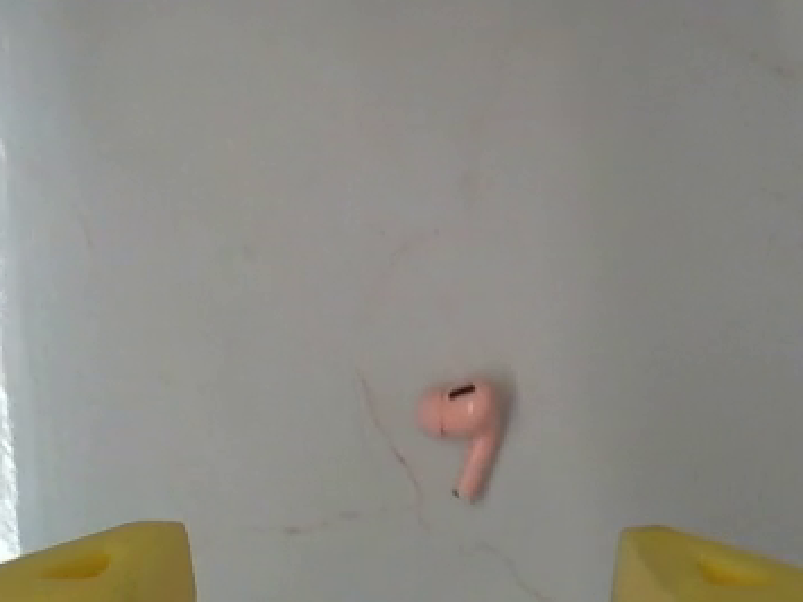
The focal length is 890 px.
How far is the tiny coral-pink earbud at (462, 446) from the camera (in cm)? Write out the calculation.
True span: about 3.1 cm
Edge pixels: (462, 385), (462, 499)
Span in pixels = 499 - 385 = 114 px
Distance from the camera = focal length * true span / span in pixels = 890 * 3.1 / 114 = 24.2 cm
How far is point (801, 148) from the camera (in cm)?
25.2
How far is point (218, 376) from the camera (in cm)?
24.2
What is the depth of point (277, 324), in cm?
24.4
